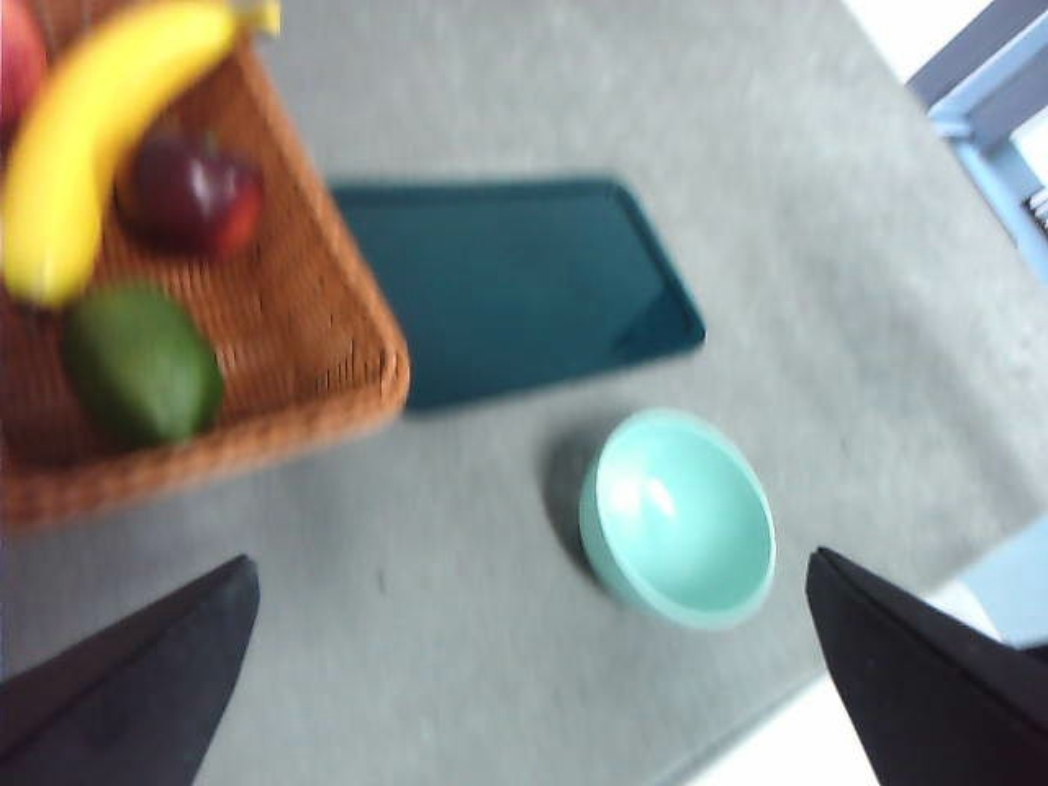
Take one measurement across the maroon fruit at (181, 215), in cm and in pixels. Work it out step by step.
Real span ≈ 5.5 cm
Edge pixels: (167, 253), (208, 147)
Span in pixels = √((208 - 167)² + (253 - 147)²) = 114 px
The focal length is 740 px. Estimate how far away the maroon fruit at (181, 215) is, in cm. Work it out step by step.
Distance = focal length × real span / span in pixels = 740 × 5.5 / 114 = 35.7 cm
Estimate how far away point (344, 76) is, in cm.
51.5
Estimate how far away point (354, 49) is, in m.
0.53
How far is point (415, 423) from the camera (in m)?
0.42
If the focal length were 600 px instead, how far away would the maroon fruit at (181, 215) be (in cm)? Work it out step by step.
Distance = focal length × real span / span in pixels = 600 × 5.5 / 114 = 28.9 cm
